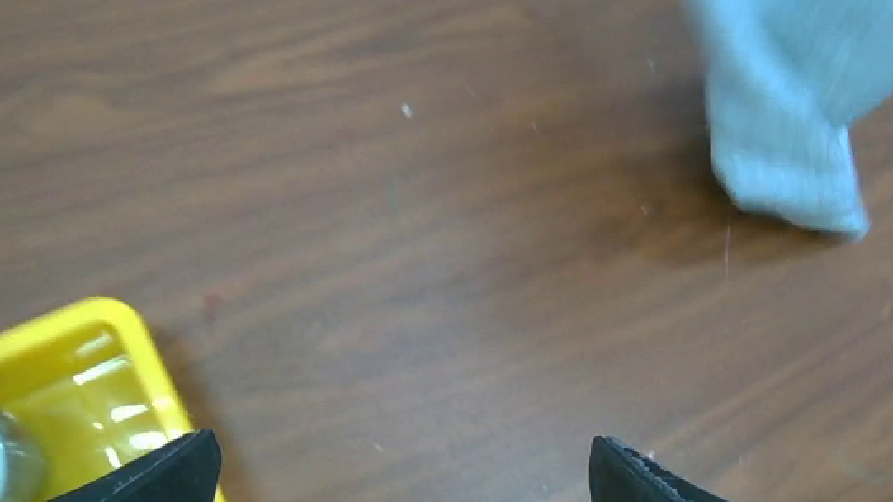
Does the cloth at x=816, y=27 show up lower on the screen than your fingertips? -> No.
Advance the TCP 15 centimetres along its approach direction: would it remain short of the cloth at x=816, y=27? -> Yes
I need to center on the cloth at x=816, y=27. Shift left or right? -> Right, judging by the image.
